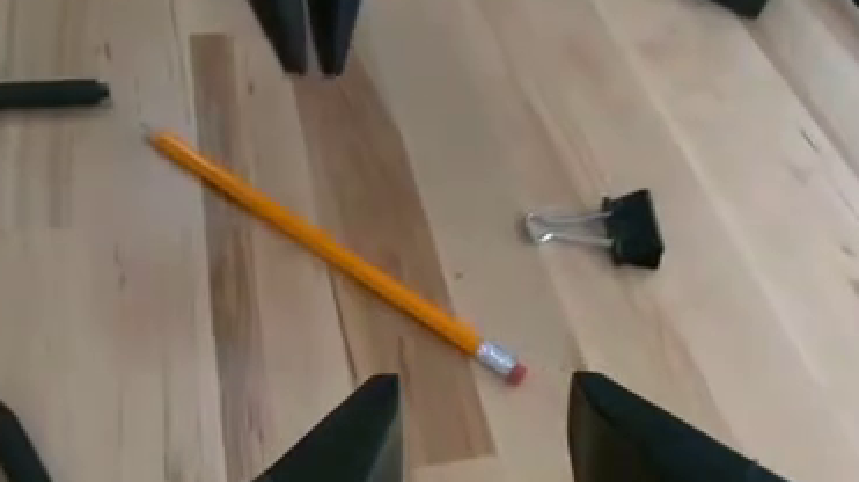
**To reach the binder clip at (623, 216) from the image centre, should the gripper move towards or away from the image's left edge?**
Away from

**Cutting the print down the middle and keeping only the right piece, would you still have most of the binder clip?**
Yes

